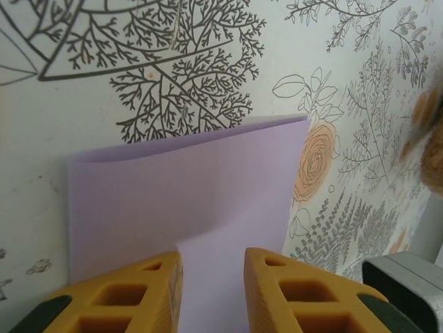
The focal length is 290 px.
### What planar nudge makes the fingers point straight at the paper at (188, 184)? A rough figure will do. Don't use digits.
one centimetre left, three centimetres up

